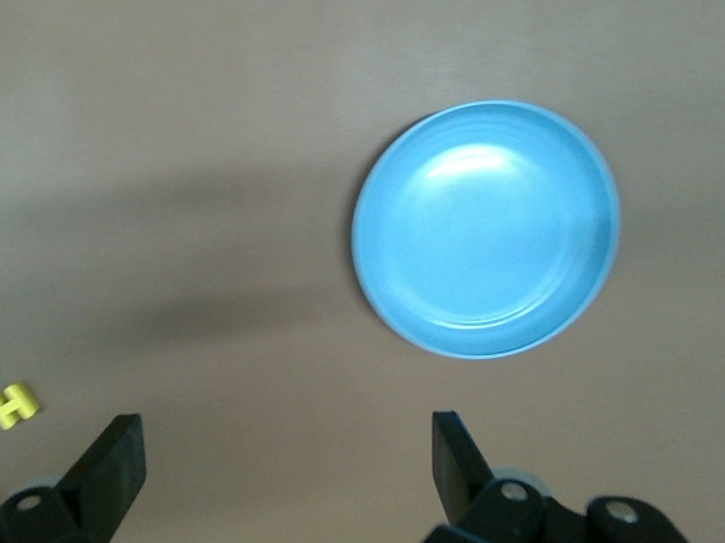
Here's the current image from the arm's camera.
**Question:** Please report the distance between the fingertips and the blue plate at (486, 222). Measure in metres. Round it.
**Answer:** about 0.27 m

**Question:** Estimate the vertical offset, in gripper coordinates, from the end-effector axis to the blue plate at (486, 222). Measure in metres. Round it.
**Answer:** up: 0.05 m

